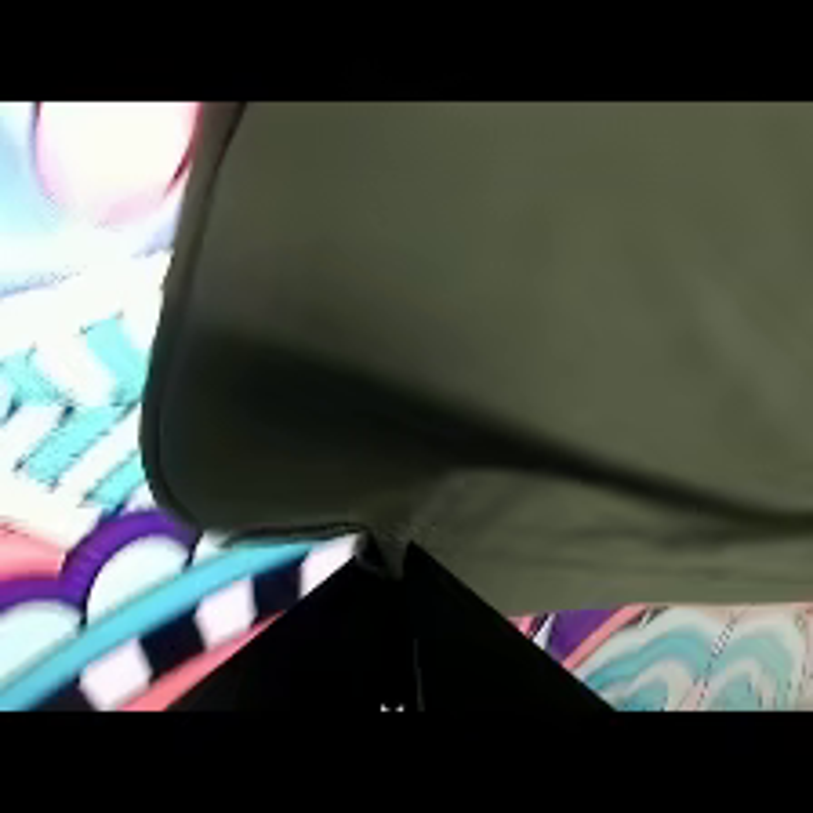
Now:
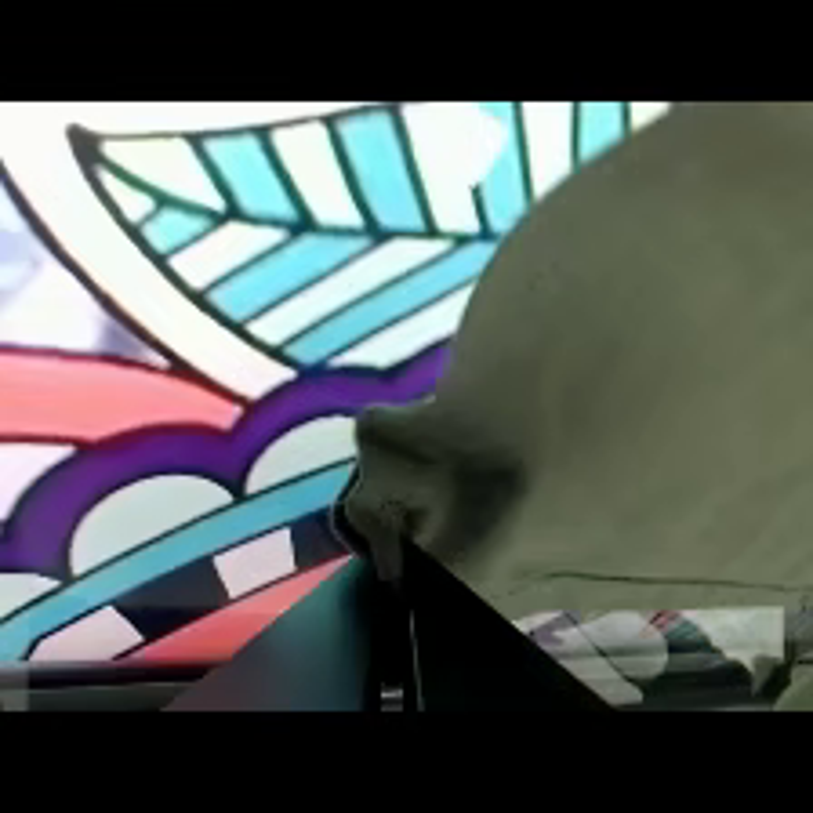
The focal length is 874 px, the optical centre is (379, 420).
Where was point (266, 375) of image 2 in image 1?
[79, 511]
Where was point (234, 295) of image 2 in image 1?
[36, 460]
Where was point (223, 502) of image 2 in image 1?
[76, 613]
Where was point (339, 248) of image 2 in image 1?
[103, 417]
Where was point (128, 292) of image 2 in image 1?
out of view
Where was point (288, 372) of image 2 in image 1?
[95, 506]
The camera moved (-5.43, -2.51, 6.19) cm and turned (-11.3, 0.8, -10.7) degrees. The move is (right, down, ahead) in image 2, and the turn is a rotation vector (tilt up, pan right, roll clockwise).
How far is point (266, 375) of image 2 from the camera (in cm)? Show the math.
Same point in image 1: (79, 511)
Lens distortion: small
With the camera's turn undone = (79, 511) rotated by (11.3, -0.8, 10.7) degrees = (68, 280)
Disparity in x = 68 − 266 = -198 px
Pixels from centre = 68 − 379 = -311 px
Depth = (focal length × move right − pixels from centre × move ahead) ÷ disparity = (874 × (-5.43) − (-311) × 6.19) ÷ (-198) = (-4745.82 − (-1925.09)) ÷ (-198) = -2820.73 ÷ (-198) = 14.2 cm
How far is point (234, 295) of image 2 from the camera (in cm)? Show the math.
Same point in image 1: (36, 460)
Lens distortion: small
With the camera's turn undone = (36, 460) rotated by (11.3, -0.8, 10.7) degrees = (30, 220)
Disparity in x = 30 − 234 = -204 px
Pixels from centre = 30 − 379 = -349 px
Depth = (focal length × move right − pixels from centre × move ahead) ÷ disparity = (874 × (-5.43) − (-349) × 6.19) ÷ (-204) = (-4745.82 − (-2160.31)) ÷ (-204) = -2585.51 ÷ (-204) = 12.7 cm
